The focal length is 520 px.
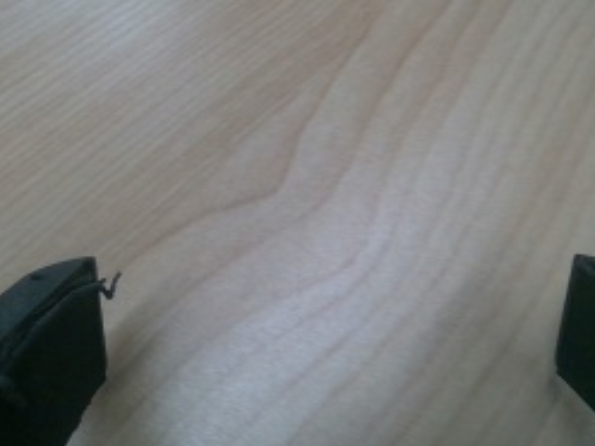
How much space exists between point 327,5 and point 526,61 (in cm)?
5.7

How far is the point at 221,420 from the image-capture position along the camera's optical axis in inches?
3.76

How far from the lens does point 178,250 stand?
11.3 cm

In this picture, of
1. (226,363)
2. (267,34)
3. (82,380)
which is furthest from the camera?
(267,34)

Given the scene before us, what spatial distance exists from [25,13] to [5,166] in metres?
0.055

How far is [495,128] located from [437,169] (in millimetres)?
20

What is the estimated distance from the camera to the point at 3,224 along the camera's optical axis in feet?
0.377

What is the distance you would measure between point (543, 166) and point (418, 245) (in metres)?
0.039

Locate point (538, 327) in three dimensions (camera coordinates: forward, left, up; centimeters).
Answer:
(10.7, -4.9, -2.1)

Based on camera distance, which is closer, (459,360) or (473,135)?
(459,360)

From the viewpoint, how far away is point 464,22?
0.152 metres

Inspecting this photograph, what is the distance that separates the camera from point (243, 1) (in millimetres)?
154

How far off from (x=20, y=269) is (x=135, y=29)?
0.248ft

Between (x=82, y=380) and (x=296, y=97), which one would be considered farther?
(x=296, y=97)

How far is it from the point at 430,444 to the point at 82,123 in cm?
10.9

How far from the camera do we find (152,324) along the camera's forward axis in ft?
0.342

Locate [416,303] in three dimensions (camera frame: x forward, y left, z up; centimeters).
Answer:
(10.8, -2.5, -1.7)

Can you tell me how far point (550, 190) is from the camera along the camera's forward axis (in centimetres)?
12.4

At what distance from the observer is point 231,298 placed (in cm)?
10.8

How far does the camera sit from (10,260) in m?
0.111

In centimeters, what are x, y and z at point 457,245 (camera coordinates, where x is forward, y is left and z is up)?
(11.6, -3.5, -0.5)

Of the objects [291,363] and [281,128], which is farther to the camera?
[281,128]

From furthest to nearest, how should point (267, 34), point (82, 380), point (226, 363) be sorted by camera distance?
point (267, 34)
point (226, 363)
point (82, 380)
